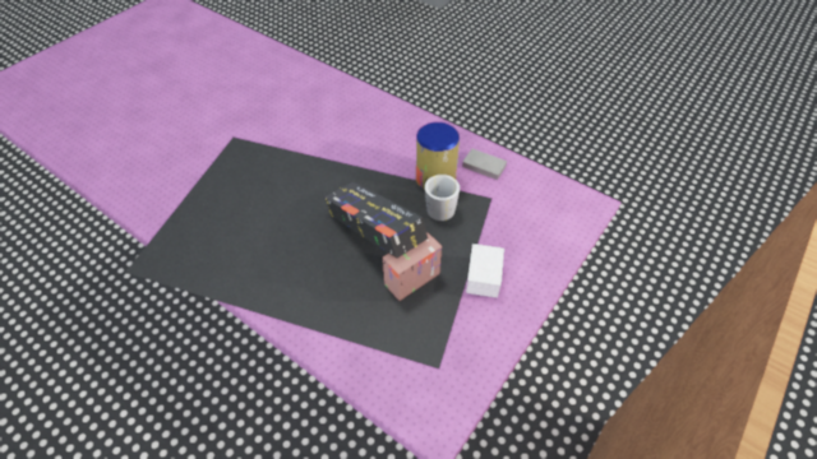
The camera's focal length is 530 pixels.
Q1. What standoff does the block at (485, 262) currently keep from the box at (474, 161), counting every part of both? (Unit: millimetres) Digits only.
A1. 183

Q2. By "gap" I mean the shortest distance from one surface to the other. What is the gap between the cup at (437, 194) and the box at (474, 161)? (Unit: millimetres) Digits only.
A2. 89

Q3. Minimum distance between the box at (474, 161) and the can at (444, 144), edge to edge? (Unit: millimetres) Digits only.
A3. 23

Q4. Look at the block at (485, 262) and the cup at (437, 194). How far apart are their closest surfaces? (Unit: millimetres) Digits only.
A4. 86

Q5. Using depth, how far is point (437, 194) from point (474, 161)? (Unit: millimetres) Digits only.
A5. 112

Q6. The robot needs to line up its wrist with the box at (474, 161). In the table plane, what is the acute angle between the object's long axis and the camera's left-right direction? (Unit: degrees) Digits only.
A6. 29

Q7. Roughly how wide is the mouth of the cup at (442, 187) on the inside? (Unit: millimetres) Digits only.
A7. 50

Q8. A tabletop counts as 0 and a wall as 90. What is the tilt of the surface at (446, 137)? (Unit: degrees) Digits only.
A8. 0

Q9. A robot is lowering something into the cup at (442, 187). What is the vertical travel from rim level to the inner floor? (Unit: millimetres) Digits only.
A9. 51

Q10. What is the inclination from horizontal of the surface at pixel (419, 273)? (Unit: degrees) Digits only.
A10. 90

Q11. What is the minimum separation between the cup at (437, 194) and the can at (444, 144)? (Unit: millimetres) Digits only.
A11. 9

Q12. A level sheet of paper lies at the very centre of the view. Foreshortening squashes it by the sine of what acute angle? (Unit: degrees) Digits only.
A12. 52

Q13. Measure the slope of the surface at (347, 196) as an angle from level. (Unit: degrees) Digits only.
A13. 23

